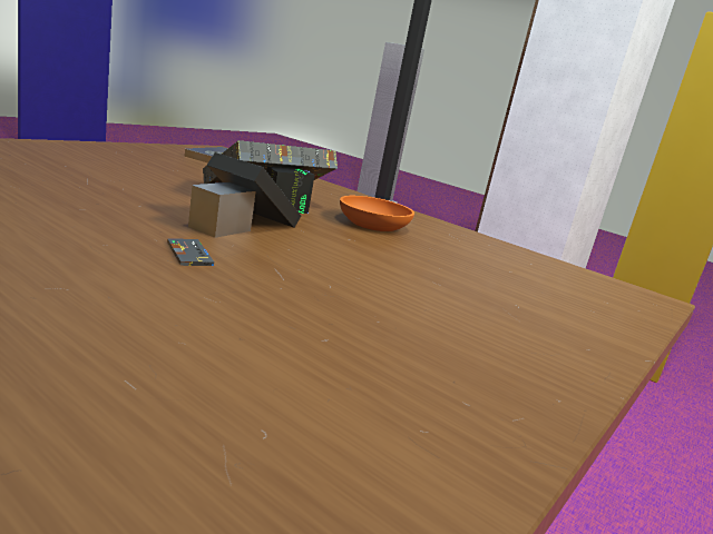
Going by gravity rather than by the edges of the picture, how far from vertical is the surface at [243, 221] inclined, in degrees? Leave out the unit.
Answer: 0
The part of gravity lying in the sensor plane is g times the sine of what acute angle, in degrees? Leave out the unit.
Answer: 72
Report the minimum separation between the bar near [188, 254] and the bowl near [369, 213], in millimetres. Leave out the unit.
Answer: 263
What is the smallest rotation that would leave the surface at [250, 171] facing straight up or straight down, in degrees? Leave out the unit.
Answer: 55
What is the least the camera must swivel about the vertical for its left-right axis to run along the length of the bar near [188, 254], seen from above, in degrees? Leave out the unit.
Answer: 62
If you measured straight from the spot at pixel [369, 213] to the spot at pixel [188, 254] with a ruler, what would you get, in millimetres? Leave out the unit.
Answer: 308
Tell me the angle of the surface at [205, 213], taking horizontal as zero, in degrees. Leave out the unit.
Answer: 90
